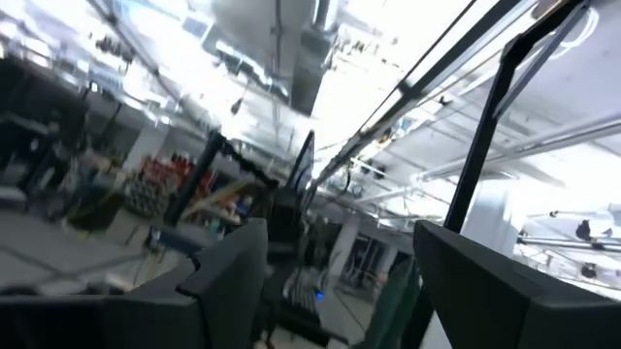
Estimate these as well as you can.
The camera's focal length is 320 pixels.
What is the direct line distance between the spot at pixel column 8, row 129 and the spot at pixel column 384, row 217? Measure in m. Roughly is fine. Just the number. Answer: 4.5
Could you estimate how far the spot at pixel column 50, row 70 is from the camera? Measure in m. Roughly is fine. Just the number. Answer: 3.6
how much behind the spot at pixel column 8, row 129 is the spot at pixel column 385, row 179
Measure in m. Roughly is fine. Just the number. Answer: 1.4
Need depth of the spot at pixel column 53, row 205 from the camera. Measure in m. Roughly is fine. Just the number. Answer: 3.1
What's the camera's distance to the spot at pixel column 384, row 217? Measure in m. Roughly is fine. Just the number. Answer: 4.5
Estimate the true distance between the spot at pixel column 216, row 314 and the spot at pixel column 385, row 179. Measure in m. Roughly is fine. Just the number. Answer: 4.7
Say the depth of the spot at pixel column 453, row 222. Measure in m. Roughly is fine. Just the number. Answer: 0.8
